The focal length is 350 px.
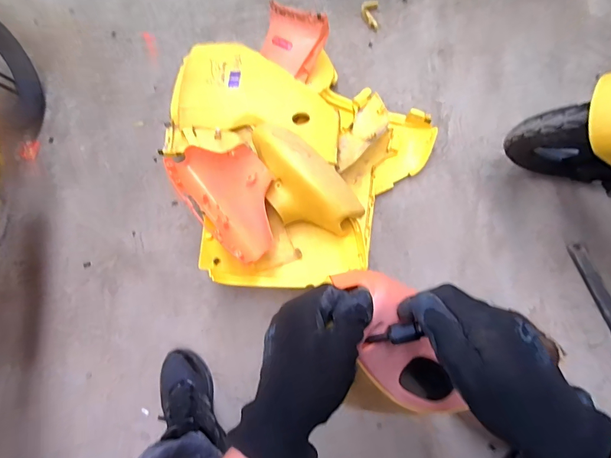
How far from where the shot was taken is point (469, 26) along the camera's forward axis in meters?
1.12

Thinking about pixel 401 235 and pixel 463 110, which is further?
pixel 463 110

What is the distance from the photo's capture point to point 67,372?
0.78 m

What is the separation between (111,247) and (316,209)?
0.54 m

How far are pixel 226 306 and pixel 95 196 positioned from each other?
486mm

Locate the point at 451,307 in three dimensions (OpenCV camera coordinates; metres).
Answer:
(0.111, 0.060, 0.268)

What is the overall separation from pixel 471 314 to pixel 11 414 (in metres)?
0.98

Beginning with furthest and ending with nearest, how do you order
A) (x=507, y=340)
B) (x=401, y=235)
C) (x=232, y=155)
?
(x=401, y=235)
(x=232, y=155)
(x=507, y=340)

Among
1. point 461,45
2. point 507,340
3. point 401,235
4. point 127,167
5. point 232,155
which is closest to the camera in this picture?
point 507,340

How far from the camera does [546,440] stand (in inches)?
8.42

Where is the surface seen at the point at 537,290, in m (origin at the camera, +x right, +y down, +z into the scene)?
(0.517, 0.138, 0.783)

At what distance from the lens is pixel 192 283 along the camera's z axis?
84.0 centimetres

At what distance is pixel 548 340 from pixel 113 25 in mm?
1517

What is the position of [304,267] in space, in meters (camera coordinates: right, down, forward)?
(-0.001, 0.081, 0.743)

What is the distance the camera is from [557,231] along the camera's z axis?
0.82 m

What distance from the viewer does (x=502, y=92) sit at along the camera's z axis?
101.0 centimetres

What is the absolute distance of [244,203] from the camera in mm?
755

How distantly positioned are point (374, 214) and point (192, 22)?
89.9cm

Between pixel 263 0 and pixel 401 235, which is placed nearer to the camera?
pixel 401 235

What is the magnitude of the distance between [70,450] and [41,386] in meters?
0.16

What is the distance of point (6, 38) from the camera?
971 mm

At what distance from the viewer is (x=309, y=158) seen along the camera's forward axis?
720mm

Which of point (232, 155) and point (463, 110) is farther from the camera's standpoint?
point (463, 110)
